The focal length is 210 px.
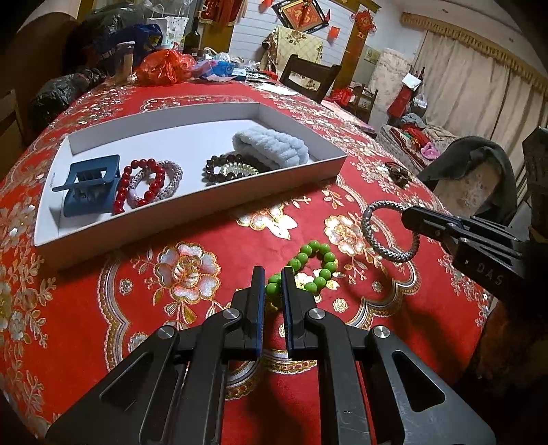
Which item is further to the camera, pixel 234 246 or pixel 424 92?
pixel 424 92

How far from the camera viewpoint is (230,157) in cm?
22.3

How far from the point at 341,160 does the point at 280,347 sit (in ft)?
0.723

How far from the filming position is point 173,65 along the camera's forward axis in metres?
0.494

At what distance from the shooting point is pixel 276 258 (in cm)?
16.0

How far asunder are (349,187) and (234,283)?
20.2 centimetres

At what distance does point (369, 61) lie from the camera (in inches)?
98.81

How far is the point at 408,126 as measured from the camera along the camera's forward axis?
2.338 meters

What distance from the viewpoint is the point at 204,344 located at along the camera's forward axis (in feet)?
0.202

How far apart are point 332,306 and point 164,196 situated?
162 millimetres

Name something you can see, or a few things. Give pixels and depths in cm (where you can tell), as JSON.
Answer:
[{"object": "shallow white cardboard tray", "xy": [192, 202], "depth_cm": 14.7}, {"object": "red floral tablecloth", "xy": [86, 308]}, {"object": "green round-bead bracelet", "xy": [310, 265]}, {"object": "pale blue fluffy band", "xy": [274, 147]}]

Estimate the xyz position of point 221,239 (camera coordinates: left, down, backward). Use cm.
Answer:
(3.9, 1.1, -16.1)

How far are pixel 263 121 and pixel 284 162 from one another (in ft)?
0.624

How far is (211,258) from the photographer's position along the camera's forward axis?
147mm

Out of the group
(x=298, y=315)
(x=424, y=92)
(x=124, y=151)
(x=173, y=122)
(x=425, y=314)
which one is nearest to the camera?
(x=298, y=315)

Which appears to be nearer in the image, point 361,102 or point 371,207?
point 371,207

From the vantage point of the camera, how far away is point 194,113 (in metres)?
0.287

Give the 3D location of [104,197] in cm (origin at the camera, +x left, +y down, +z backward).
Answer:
(14.7, -2.4, -14.4)
